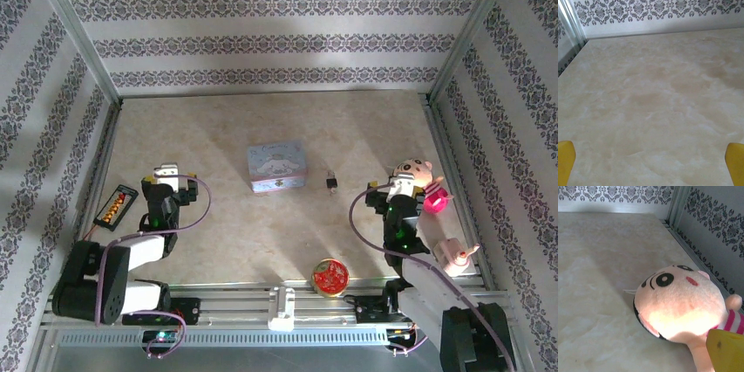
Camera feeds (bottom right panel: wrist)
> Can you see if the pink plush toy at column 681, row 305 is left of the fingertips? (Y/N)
N.
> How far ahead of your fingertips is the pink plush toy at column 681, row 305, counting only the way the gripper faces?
Close to 0.066 metres.
